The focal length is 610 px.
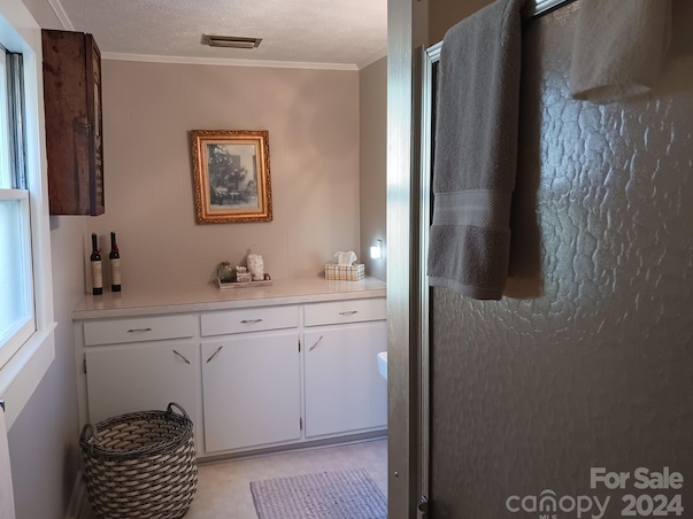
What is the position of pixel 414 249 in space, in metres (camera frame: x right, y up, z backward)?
(0.13, 0.02, -1.19)

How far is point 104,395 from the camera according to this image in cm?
293

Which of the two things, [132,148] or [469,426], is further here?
[132,148]

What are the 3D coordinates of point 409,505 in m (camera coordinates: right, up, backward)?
(0.13, -0.50, -1.23)

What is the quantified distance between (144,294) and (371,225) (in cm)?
137

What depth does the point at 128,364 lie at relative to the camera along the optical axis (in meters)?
2.95

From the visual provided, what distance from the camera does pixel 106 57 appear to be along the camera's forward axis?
3331mm

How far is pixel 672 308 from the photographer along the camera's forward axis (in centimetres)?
65

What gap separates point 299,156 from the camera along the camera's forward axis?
3752 millimetres

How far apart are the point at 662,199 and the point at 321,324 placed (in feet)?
8.79

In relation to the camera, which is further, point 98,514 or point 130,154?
point 130,154

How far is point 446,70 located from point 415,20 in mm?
211

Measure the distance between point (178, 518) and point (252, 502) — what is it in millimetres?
335

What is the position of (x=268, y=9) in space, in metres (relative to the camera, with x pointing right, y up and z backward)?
(-0.34, 1.07, -2.62)

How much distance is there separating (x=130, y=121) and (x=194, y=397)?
5.17ft

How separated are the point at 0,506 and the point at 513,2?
3.97ft

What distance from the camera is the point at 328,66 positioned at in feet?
12.2

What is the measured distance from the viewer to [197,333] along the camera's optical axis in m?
3.05

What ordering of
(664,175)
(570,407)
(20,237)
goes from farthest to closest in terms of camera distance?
1. (20,237)
2. (570,407)
3. (664,175)

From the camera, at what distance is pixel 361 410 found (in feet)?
11.1

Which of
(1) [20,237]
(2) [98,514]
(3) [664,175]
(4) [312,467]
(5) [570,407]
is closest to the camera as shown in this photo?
(3) [664,175]

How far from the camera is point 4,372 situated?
1.67 m

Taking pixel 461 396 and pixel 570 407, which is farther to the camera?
pixel 461 396
